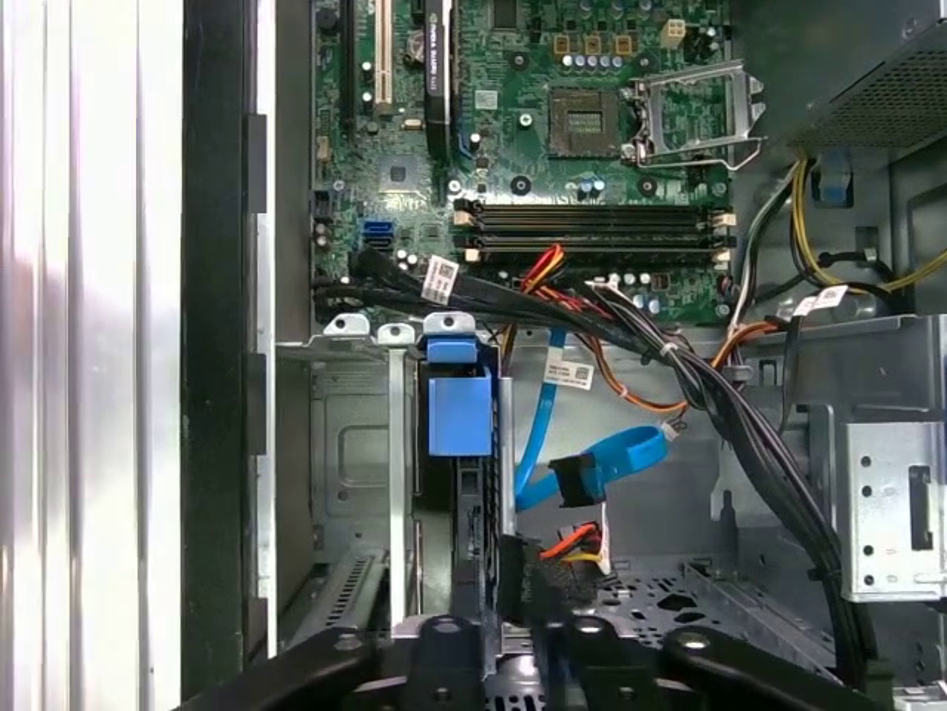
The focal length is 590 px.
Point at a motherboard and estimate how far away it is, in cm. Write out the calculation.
Position in the image: (489, 132)
Edge pixels: (313, 159), (724, 162)
Size in pixels = √((724 − 313)² + (162 − 159)²) = 411 px
Physical size ≈ 23.6 cm
Distance = focal length × physical size / size in pixels = 590 × 23.6 / 411 = 33.9 cm
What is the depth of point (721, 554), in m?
0.357
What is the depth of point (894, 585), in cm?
19.8
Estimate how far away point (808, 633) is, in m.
0.263
